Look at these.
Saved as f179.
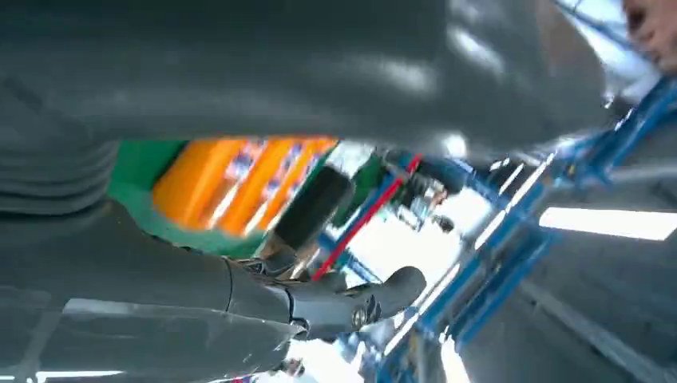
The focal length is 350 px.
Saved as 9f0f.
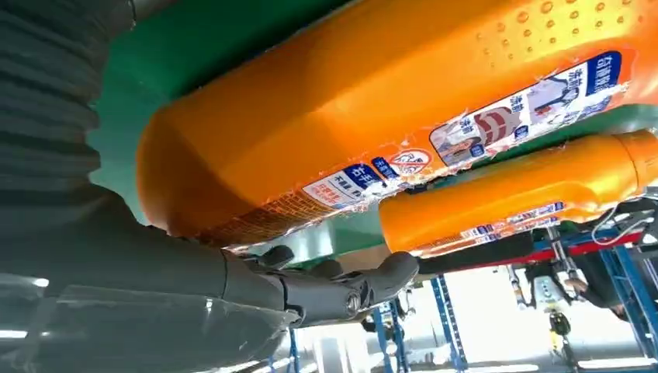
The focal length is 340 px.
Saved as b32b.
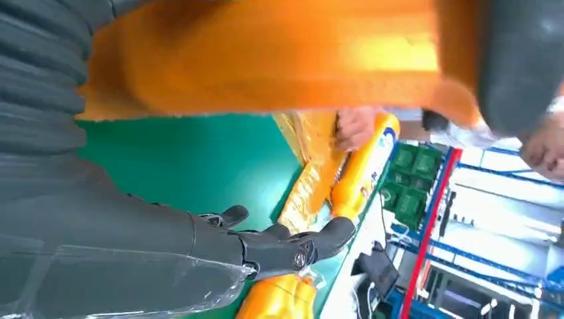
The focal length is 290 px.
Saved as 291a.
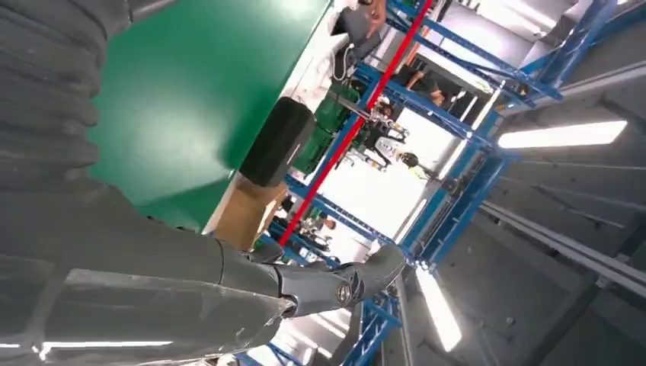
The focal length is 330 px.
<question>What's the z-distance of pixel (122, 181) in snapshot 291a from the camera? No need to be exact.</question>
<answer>Approximately 0.51 metres.</answer>
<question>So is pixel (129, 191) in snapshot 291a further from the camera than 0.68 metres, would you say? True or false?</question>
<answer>False.</answer>
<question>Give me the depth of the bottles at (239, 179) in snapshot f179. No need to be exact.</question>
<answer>Approximately 0.42 metres.</answer>
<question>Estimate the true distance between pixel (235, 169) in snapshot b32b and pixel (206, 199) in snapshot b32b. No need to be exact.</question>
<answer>Approximately 0.06 metres.</answer>
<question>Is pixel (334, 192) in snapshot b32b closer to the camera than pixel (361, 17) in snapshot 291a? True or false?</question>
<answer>True.</answer>
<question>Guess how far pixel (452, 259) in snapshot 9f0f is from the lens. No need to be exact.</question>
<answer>Approximately 0.75 metres.</answer>
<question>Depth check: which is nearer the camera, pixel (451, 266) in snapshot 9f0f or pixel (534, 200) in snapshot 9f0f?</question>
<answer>Pixel (534, 200) in snapshot 9f0f.</answer>
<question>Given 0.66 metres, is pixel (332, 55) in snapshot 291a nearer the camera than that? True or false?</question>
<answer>False.</answer>
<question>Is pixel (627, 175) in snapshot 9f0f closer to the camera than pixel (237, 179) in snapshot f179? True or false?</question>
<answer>True.</answer>
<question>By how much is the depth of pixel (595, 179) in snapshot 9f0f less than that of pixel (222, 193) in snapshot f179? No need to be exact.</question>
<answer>0.12 metres.</answer>
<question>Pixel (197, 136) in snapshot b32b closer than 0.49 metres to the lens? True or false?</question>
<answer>True.</answer>
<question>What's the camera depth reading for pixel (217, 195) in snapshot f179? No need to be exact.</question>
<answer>Approximately 0.40 metres.</answer>
